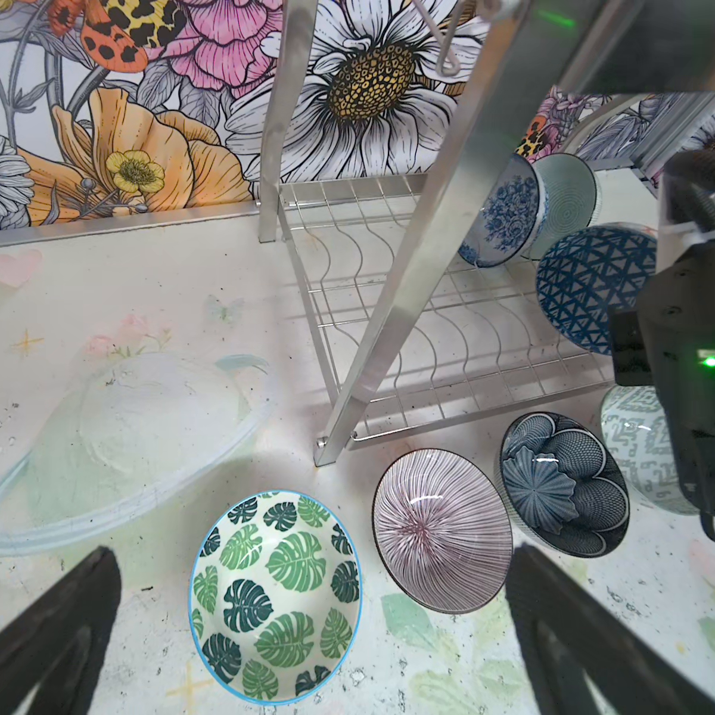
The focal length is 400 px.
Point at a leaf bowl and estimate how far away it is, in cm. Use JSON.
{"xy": [277, 579], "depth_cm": 32.5}
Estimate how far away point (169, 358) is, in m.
0.41
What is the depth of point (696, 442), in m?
0.19
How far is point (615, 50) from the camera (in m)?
0.10
